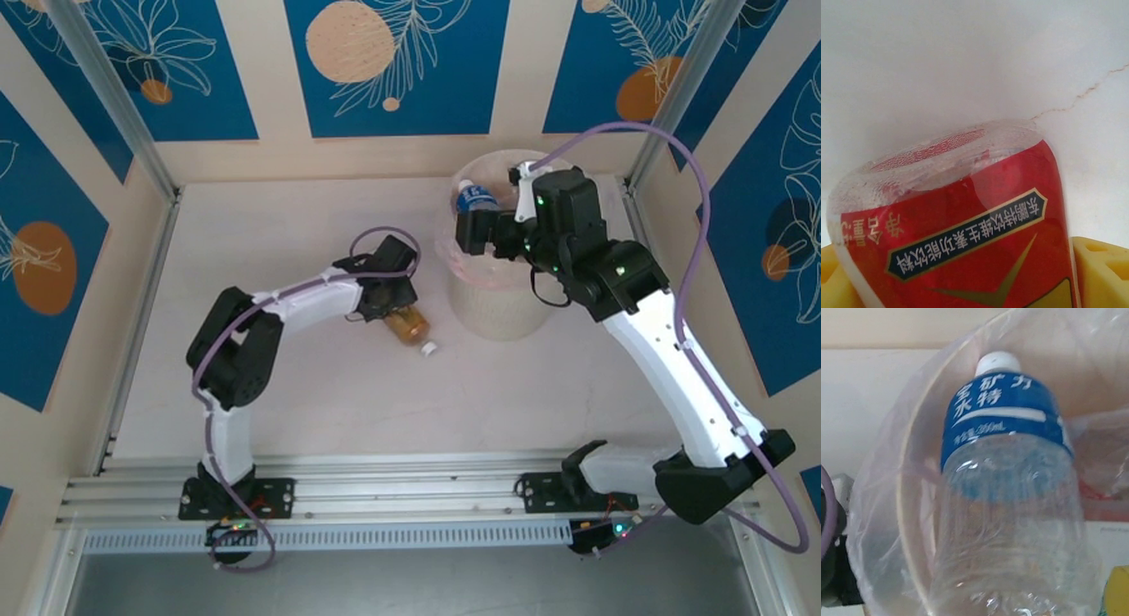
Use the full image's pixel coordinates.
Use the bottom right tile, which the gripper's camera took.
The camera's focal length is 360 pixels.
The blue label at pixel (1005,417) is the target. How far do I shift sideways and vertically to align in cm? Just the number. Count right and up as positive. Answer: (3.7, 1.1)
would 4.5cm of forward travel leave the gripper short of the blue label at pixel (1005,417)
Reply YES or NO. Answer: YES.
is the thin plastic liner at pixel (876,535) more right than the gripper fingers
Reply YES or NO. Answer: NO.
